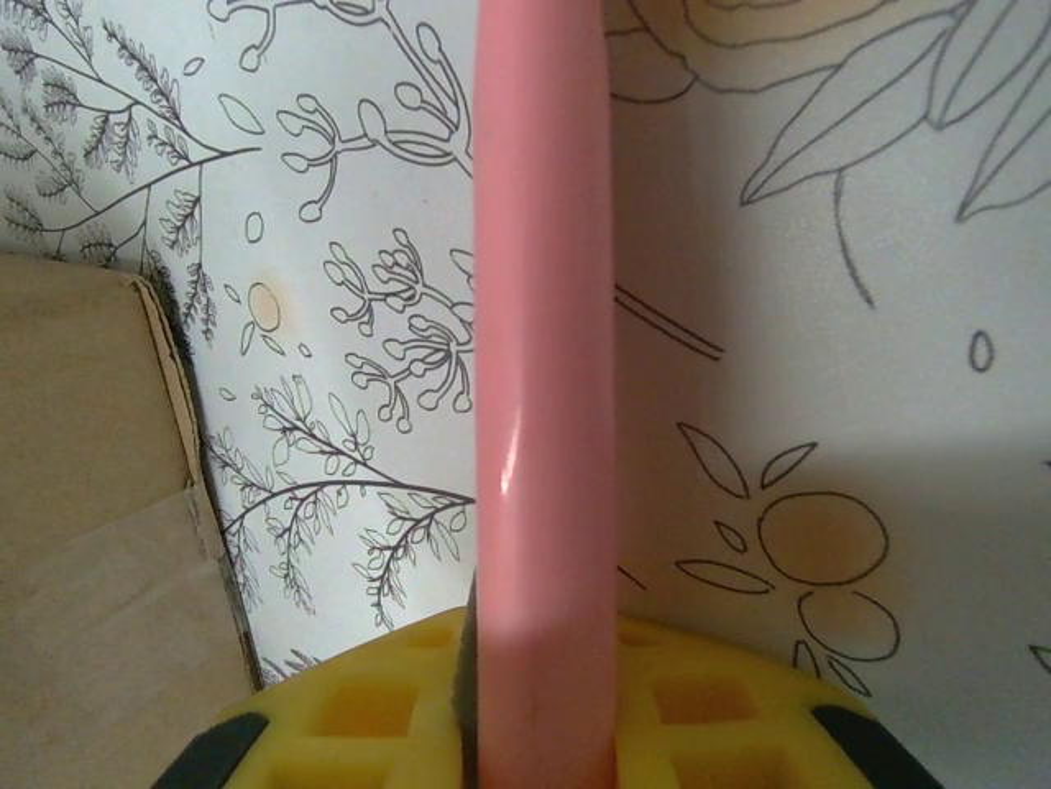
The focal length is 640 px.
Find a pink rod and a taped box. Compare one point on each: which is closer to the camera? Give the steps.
Pink rod: at (542, 83), depth: about 5.1 cm
Taped box: at (125, 650), depth: about 13.8 cm
Compare the depths: 5.1 < 13.8
Closer to the camera: pink rod
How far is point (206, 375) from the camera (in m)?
0.13
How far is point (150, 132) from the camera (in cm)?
11.5
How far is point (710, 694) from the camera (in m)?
0.07
